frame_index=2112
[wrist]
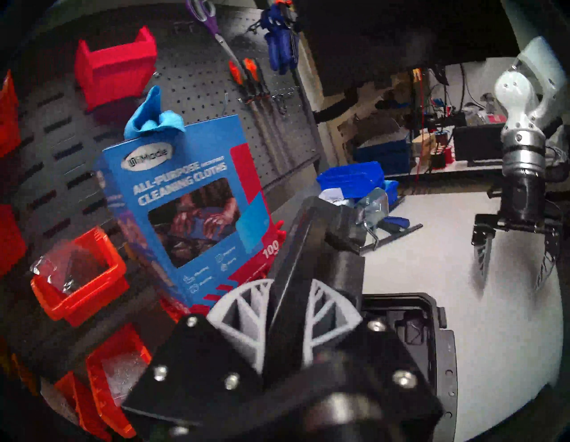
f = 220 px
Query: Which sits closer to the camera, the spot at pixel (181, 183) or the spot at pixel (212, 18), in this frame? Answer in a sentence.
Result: For the spot at pixel (181, 183) versus the spot at pixel (212, 18), closer to the camera is the spot at pixel (181, 183).
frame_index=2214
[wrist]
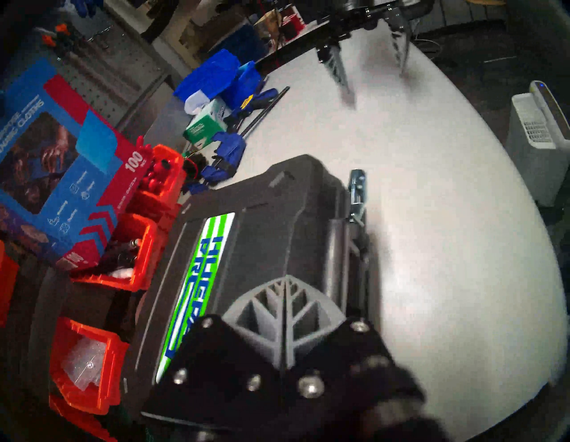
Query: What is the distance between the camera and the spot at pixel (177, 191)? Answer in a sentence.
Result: The distance from the camera to the spot at pixel (177, 191) is 0.365 m.
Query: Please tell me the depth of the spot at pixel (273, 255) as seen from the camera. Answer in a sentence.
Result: The estimated depth of the spot at pixel (273, 255) from the camera is 0.137 m.
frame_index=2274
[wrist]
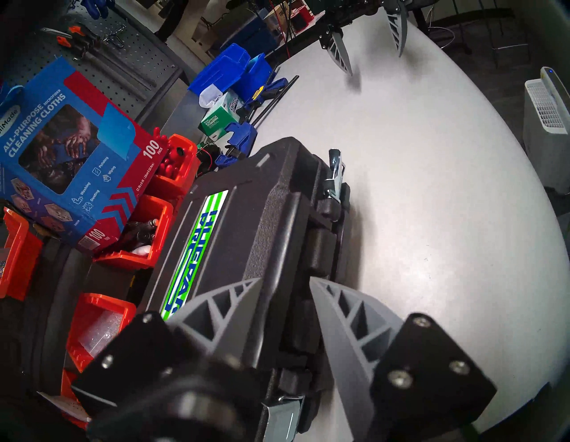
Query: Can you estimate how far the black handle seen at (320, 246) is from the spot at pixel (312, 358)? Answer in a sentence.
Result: As the crow flies, the spot at pixel (312, 358) to the black handle seen at (320, 246) is 0.078 m.
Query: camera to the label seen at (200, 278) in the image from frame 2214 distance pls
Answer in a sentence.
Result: The z-distance from the camera to the label seen at (200, 278) in the image from frame 2214 is 0.176 m.
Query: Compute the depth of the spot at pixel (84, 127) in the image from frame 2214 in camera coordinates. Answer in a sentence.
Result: Seen from the camera, the spot at pixel (84, 127) in the image from frame 2214 lies at a depth of 0.229 m.
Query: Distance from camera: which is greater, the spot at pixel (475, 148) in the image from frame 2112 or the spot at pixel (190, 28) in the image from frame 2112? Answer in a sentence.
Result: Between the spot at pixel (190, 28) in the image from frame 2112 and the spot at pixel (475, 148) in the image from frame 2112, the one that lies farther from the camera is the spot at pixel (475, 148) in the image from frame 2112.
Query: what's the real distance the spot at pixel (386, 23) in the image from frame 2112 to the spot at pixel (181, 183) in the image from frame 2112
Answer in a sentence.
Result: The direct distance between the spot at pixel (386, 23) in the image from frame 2112 and the spot at pixel (181, 183) in the image from frame 2112 works out to 0.559 m.
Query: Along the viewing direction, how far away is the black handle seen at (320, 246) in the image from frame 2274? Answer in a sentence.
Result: The depth of the black handle seen at (320, 246) in the image from frame 2274 is 0.161 m.
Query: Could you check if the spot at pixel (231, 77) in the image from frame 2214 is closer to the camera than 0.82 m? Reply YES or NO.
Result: YES
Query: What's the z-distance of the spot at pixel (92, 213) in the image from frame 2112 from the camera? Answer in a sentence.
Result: The camera is separated from the spot at pixel (92, 213) in the image from frame 2112 by 0.313 m.
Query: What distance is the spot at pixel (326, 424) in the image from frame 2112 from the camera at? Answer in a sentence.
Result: The spot at pixel (326, 424) in the image from frame 2112 sits 0.042 m from the camera.
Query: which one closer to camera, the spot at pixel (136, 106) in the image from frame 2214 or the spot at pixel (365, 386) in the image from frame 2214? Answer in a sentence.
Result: Measured from the camera, the closer of the spot at pixel (136, 106) in the image from frame 2214 and the spot at pixel (365, 386) in the image from frame 2214 is the spot at pixel (365, 386) in the image from frame 2214.
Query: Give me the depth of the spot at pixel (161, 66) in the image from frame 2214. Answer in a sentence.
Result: The depth of the spot at pixel (161, 66) in the image from frame 2214 is 0.589 m.
